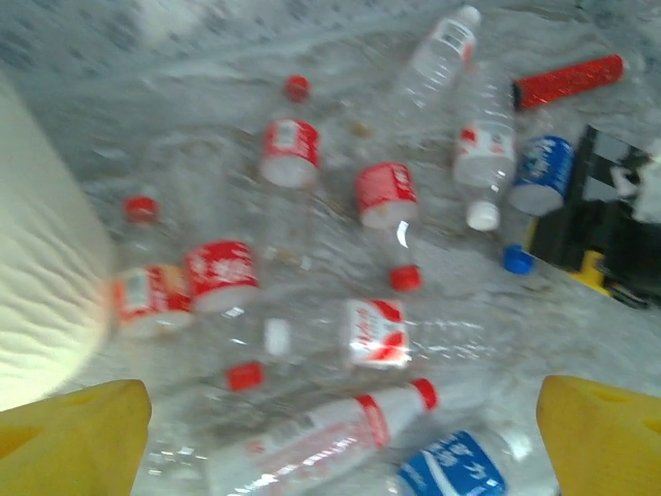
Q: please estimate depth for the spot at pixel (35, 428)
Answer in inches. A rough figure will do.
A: 3 in
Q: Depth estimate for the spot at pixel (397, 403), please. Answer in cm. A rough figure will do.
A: 35 cm
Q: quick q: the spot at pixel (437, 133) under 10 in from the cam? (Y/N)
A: N
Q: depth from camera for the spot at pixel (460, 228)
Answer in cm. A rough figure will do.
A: 48 cm
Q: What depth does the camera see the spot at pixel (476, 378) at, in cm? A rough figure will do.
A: 41 cm
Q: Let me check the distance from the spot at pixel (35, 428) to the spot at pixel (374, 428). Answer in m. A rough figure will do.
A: 0.30 m
